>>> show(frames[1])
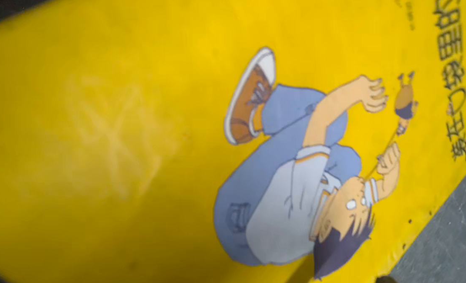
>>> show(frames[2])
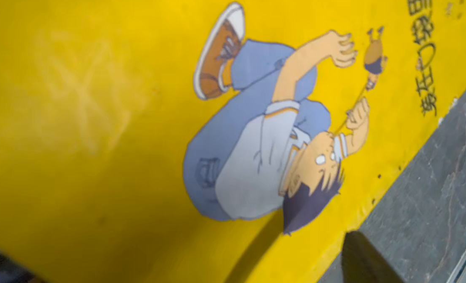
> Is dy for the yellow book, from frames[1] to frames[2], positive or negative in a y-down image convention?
negative
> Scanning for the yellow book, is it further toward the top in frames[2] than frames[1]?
yes
